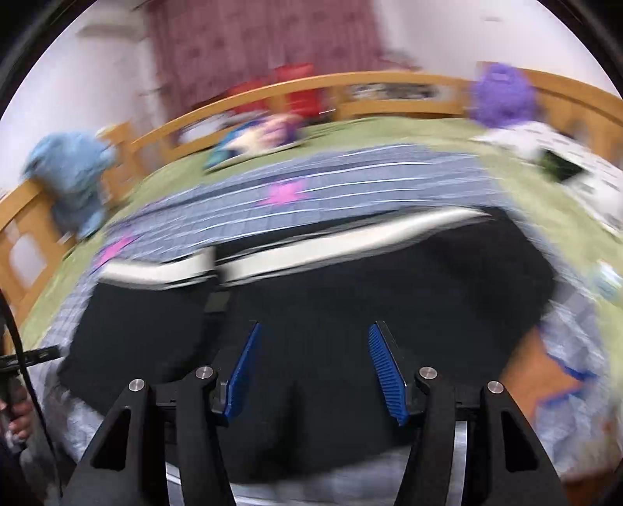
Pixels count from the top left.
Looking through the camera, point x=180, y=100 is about 179 cm away.
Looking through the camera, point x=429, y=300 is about 20 cm away.
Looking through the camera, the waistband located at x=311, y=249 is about 27 cm away.
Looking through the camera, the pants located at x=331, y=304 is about 22 cm away.
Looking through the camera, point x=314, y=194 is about 43 cm away.
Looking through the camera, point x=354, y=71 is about 177 cm away.
